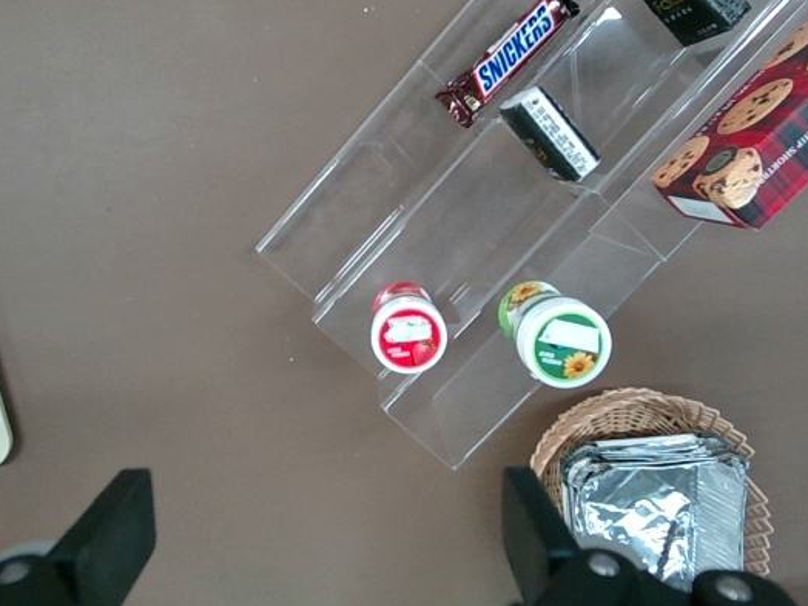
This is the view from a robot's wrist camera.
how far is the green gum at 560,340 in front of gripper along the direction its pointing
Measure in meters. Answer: 0.209
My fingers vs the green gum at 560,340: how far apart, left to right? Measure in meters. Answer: right: 0.126
